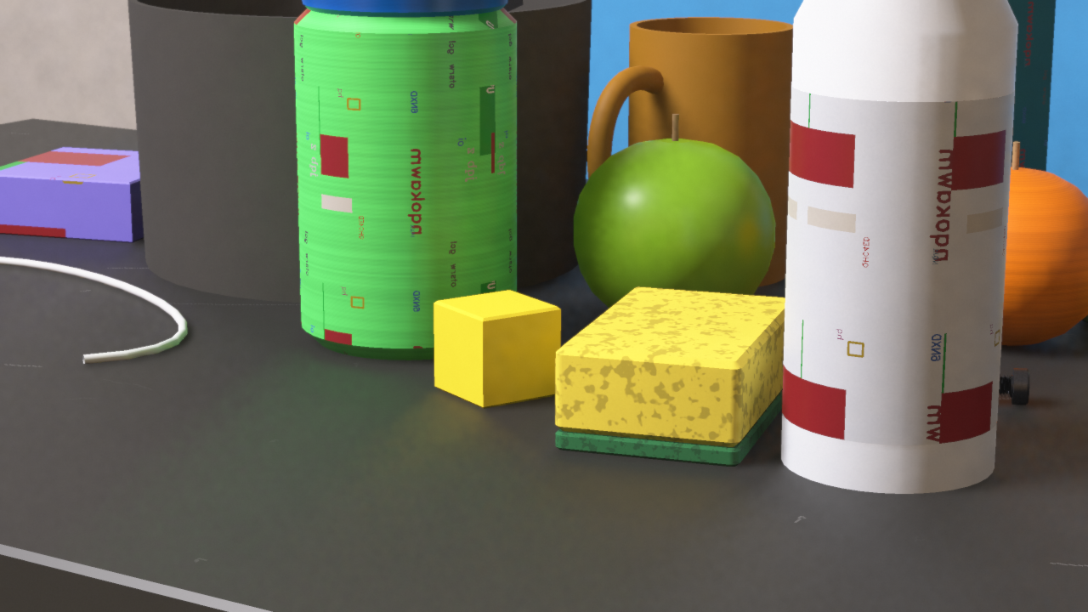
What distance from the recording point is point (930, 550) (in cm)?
58.9

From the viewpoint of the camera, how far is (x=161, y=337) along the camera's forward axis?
2.676ft

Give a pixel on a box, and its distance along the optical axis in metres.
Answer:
(73, 195), 0.986 metres

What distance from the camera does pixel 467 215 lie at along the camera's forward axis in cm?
77.2

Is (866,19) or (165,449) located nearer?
(866,19)

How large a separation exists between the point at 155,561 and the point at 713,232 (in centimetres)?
28.8

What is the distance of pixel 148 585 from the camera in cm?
56.4

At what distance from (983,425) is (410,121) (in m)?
0.234

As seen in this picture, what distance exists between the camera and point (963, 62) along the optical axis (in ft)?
1.997

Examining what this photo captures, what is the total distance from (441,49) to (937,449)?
23.4cm

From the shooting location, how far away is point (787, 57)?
88.9cm

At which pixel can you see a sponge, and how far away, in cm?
(673,376), 65.9 cm

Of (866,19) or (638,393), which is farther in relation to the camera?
(638,393)

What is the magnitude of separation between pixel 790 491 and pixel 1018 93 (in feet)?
1.229

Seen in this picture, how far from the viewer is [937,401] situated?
631mm

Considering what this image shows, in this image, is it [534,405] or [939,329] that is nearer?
[939,329]

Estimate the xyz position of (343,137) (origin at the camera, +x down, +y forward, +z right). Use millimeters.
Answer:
(-60, 764, -71)

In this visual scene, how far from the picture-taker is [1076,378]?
29.96 inches

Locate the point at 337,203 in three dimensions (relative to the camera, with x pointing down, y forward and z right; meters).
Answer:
(-0.037, 0.771, -0.074)
